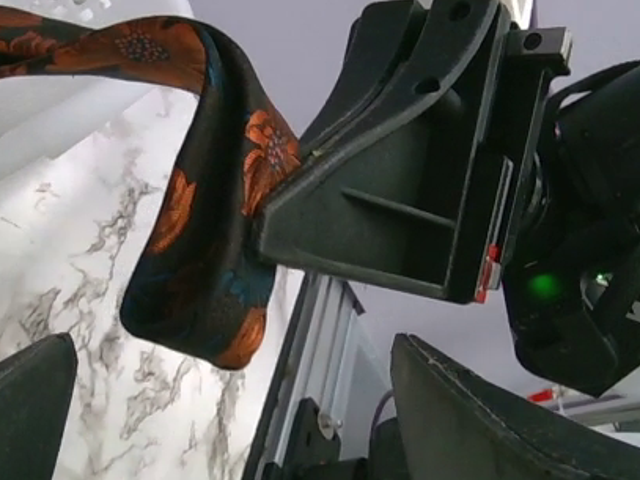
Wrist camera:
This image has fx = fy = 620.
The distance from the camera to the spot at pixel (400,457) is 18 in.
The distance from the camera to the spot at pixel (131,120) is 19 in.
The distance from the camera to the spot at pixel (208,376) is 18 in.
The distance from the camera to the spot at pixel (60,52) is 7 in.
